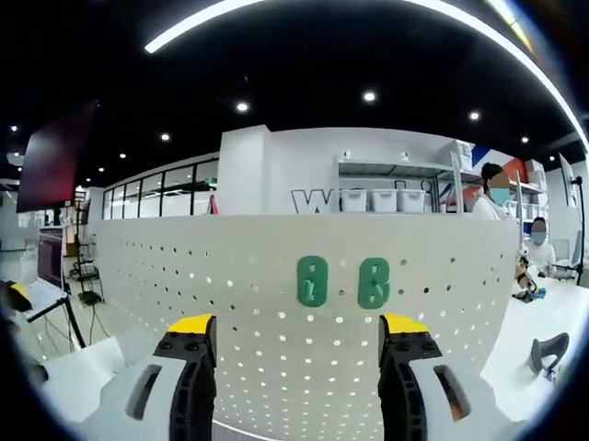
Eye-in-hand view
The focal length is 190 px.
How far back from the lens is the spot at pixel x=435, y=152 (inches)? Depth: 88.9 in.
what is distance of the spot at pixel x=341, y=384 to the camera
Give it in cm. It's about 15.1 cm away.
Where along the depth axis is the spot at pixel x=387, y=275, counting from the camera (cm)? Estimated at 14.4 cm.
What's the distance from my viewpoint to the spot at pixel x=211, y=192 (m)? Estimated at 3.404 m.
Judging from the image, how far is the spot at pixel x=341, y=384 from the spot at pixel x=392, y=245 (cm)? Approximately 15.4 cm.
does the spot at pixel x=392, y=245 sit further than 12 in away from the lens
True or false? false
